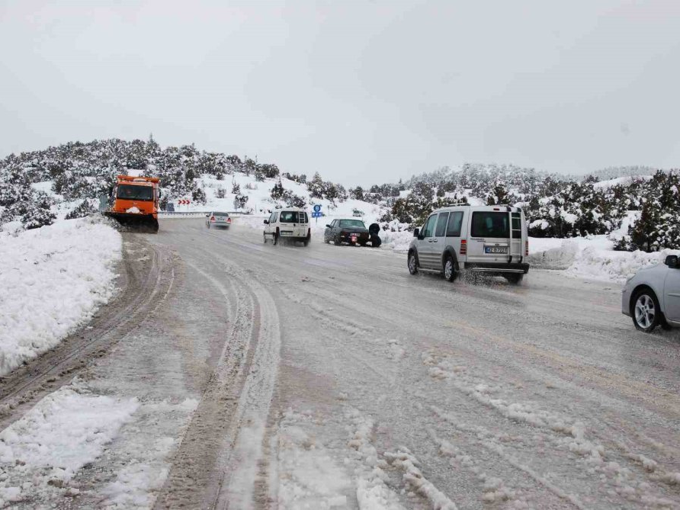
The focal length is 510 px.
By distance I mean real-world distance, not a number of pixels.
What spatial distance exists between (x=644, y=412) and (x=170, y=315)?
19.3 feet

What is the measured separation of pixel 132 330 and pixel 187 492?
4.15m

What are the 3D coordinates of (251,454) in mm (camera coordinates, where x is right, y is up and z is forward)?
(-524, -1187, 3016)

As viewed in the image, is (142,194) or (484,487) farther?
(142,194)

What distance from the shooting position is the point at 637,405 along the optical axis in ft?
13.1

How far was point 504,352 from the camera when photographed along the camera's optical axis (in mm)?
5584

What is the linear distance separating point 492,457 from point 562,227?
2492 centimetres

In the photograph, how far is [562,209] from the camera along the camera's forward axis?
2639 cm

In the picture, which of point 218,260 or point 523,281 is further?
point 218,260

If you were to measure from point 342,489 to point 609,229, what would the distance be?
26779 millimetres

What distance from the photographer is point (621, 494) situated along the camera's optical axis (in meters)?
2.64

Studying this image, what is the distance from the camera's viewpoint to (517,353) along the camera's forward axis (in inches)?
219

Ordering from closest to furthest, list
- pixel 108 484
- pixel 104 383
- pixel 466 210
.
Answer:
pixel 108 484 → pixel 104 383 → pixel 466 210

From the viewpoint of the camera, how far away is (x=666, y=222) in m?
19.5

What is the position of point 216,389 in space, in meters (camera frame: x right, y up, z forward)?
(-1.02, -1.11, 4.19)

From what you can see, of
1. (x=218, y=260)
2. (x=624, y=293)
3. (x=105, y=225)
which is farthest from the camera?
(x=105, y=225)

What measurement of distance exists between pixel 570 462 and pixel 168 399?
2.83 metres

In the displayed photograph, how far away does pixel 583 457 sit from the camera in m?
3.06

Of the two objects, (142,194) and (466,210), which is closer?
(466,210)

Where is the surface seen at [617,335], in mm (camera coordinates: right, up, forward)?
(3626, -1049, 6735)

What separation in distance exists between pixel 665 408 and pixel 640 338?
2.94 metres

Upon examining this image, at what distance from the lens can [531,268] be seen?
1682 cm

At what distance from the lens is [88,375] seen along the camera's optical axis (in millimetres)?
4437
